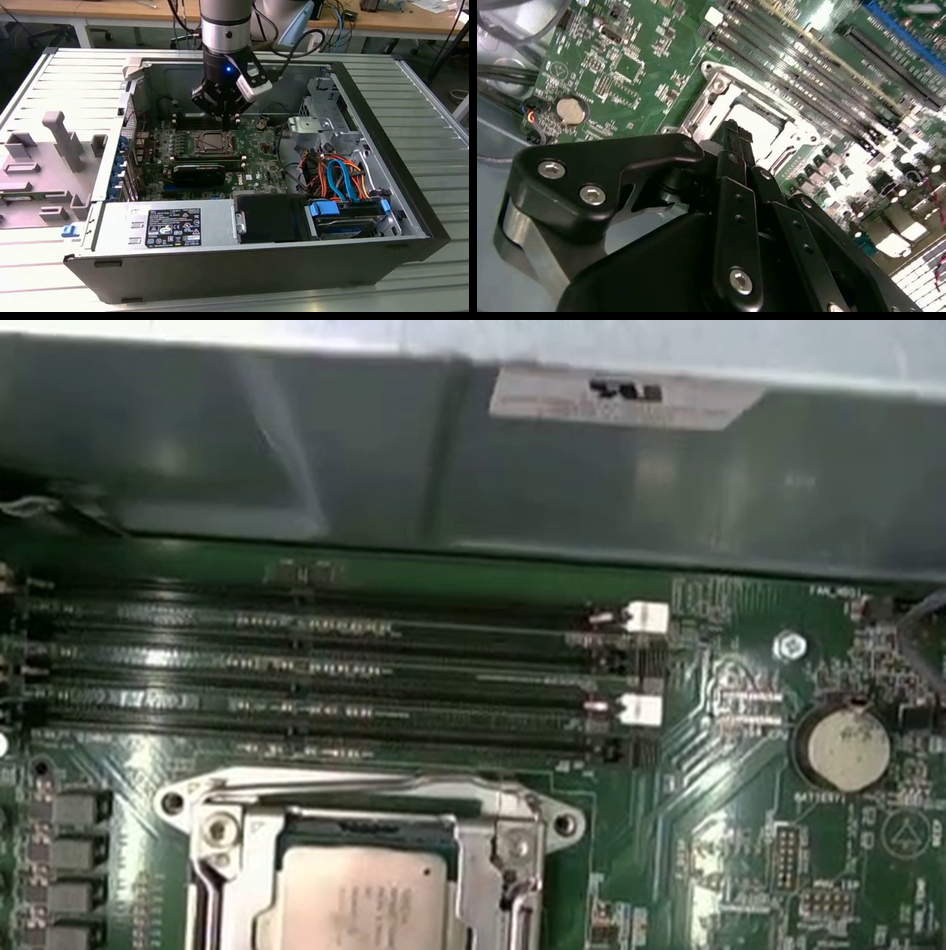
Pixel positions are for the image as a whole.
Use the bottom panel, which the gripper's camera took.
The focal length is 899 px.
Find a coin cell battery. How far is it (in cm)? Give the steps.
Position in the image: (848, 743)
Edge pixels: (791, 746), (891, 746)
Size in pixels = 891 − 791 = 100 px
True size ≈ 2.3 cm
Distance from the camera = focal length × true size / size in pixels = 899 × 2.3 / 100 = 20.7 cm
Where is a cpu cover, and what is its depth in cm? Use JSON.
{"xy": [491, 890], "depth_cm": 20.8}
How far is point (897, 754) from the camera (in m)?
0.22
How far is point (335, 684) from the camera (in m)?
0.21
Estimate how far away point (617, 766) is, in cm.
21.5
